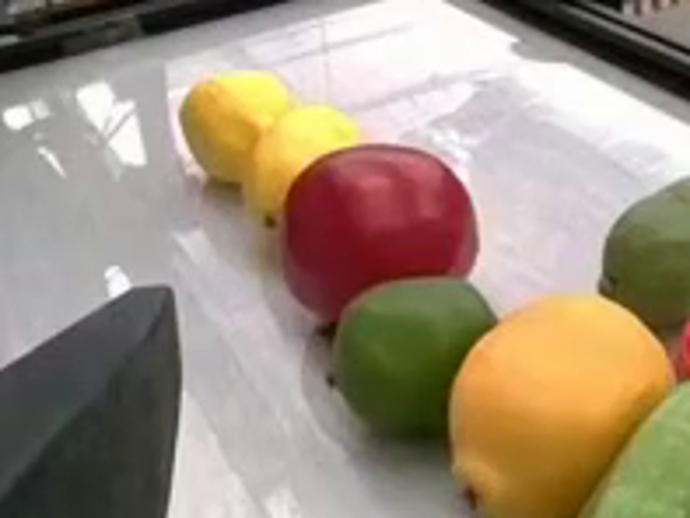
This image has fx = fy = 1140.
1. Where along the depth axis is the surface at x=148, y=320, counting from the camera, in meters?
~0.098 m
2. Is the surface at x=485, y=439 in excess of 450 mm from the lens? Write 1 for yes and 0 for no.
0
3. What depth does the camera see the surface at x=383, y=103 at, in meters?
~0.607 m
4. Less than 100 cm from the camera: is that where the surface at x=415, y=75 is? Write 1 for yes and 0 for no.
1
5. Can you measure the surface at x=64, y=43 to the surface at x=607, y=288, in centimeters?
~49.6 cm
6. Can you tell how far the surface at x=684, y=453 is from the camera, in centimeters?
~27.7 cm
